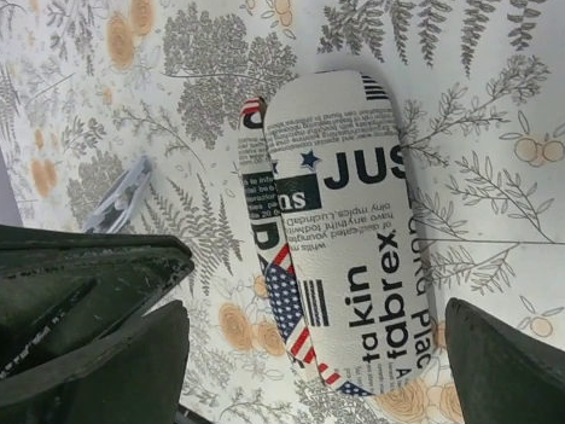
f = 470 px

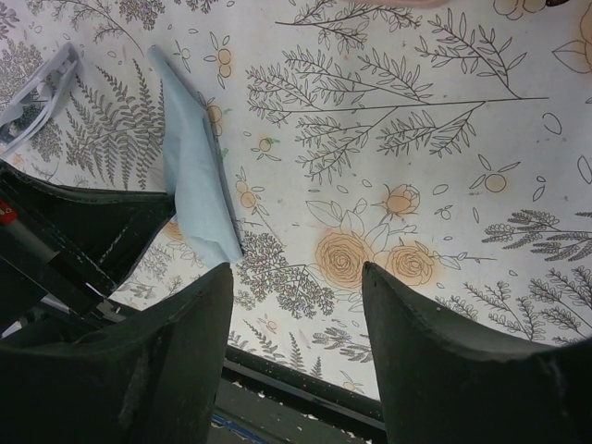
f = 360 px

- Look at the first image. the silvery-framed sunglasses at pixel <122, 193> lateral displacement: 151 millimeters left.
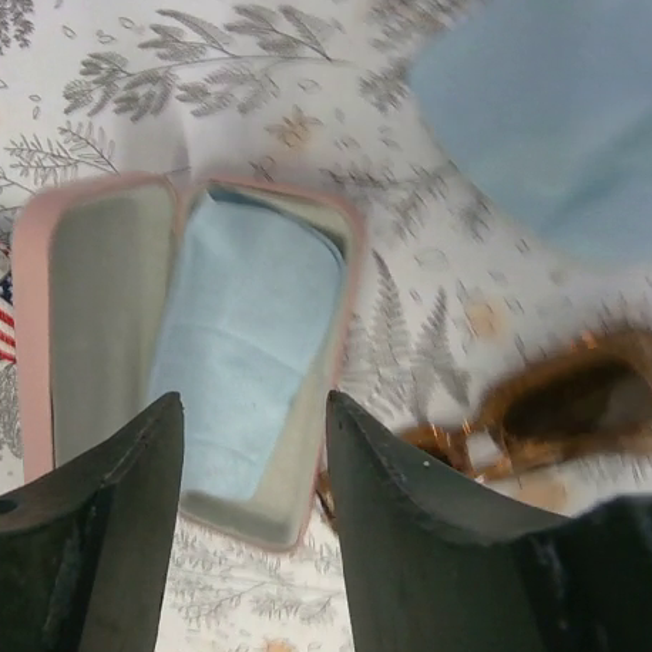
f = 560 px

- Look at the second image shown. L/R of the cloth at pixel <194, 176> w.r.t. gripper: Left.
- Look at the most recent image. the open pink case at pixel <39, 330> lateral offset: 61 millimeters left.
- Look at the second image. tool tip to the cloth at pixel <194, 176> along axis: 112 millimeters.
